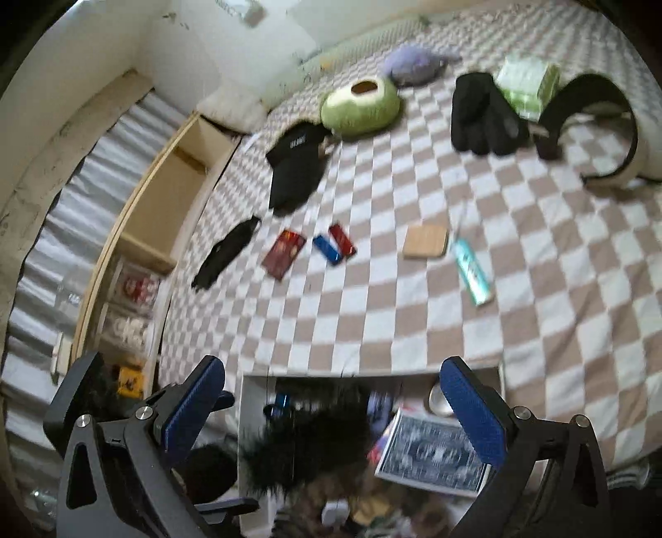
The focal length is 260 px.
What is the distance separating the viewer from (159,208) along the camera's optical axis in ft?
3.048

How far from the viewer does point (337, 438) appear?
0.204 m

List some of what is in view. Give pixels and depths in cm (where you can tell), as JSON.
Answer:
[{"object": "teal tube", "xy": [471, 268], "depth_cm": 23.9}, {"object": "black feathery tuft", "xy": [306, 443]}, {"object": "patterned card box", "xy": [435, 455], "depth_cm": 14.9}, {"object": "checkered bed cover", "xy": [559, 290]}, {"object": "white container", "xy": [248, 396], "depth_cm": 31.5}]

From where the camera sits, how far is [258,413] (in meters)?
0.319

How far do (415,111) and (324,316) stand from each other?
0.445m

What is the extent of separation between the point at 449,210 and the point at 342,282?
0.570 ft

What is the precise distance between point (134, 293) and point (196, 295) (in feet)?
1.204

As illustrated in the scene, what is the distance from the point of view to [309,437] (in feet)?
0.679

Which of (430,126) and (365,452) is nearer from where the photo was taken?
(365,452)

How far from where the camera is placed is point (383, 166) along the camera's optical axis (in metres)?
0.403

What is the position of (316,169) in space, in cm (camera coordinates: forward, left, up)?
(50.8, 3.7, 24.6)

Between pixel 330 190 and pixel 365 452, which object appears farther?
pixel 330 190

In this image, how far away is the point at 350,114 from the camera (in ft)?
1.402

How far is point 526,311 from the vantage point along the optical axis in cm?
18.8

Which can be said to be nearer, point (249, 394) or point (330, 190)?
point (249, 394)

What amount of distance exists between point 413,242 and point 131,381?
0.917m

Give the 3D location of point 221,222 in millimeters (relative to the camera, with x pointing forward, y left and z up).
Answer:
(739, 354, 196)

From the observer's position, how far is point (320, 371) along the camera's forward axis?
12.00 inches
